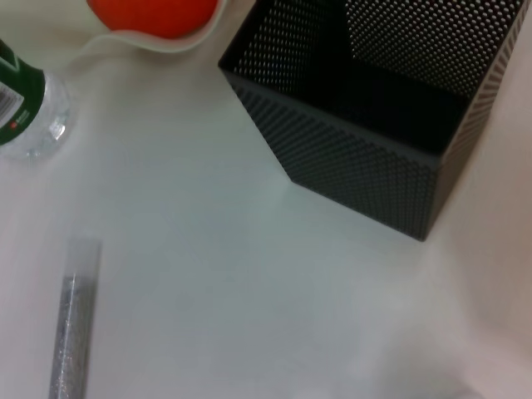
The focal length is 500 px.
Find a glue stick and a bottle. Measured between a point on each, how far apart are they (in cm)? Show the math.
Glue stick: at (75, 324), depth ≈ 25.0 cm
Bottle: at (21, 100), depth ≈ 25.4 cm
Difference across the image ≈ 11.5 cm
Depth difference = 25.4 − 25.0 = 0.4 cm
Total distance = √(difference across the image² + depth difference²) = √(11.5² + 0.4²) = 11.5 cm
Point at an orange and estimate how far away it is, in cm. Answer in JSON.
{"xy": [154, 12], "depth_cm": 25.9}
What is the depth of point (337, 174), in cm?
19.5
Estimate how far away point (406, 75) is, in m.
0.25
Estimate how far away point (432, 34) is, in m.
0.21
